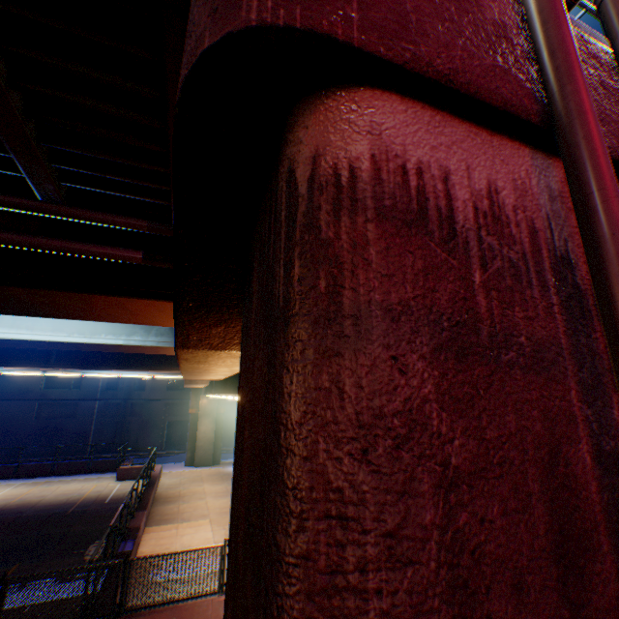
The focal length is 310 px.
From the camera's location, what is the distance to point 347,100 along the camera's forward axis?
151 cm

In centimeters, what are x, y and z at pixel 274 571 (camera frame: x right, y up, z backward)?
(-12, -92, -109)

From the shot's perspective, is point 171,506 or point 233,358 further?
point 171,506

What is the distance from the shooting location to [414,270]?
133cm

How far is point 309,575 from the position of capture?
1012 mm

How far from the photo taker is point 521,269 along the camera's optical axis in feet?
5.21

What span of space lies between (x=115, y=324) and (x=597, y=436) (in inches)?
420

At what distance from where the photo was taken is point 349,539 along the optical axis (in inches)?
40.2

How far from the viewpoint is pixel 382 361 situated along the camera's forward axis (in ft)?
3.90

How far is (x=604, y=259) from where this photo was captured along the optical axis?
1519 mm

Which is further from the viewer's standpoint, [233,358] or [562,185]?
[233,358]

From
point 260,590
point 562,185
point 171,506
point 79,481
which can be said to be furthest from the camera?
point 79,481

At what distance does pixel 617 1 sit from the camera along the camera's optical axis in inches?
98.7

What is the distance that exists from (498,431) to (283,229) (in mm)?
1266

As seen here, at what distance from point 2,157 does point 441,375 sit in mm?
5980

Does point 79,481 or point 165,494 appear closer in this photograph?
point 165,494

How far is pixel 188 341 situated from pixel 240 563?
276 cm

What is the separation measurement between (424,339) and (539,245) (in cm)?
102

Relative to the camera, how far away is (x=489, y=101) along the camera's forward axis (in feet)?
5.65

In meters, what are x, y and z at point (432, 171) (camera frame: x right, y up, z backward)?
(0.61, 0.68, -1.53)

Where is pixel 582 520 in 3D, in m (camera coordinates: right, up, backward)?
(1.16, -0.90, -1.32)

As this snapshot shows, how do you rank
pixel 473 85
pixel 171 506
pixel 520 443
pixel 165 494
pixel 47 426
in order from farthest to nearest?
1. pixel 47 426
2. pixel 165 494
3. pixel 171 506
4. pixel 473 85
5. pixel 520 443

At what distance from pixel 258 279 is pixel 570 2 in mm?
3984
